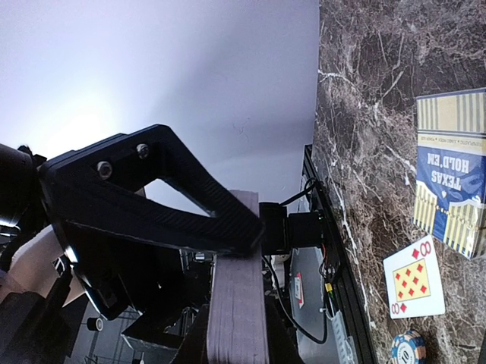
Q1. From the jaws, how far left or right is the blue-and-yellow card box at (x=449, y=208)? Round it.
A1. Seen from the wrist camera, the blue-and-yellow card box at (x=449, y=208) is offset from the fingertips by 0.13 m to the right.

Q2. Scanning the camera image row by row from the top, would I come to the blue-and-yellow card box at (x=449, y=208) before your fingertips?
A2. Yes.

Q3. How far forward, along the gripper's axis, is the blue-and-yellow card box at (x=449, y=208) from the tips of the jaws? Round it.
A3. Along the gripper's pointing direction, the blue-and-yellow card box at (x=449, y=208) lies ahead of the fingertips by 0.04 m.

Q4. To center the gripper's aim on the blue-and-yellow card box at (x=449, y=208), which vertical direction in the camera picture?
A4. To point right at the blue-and-yellow card box at (x=449, y=208), the image-frame shift for the gripper is up.

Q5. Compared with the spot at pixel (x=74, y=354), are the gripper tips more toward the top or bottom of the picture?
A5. The gripper tips are closer to the top edge than the spot at pixel (x=74, y=354).

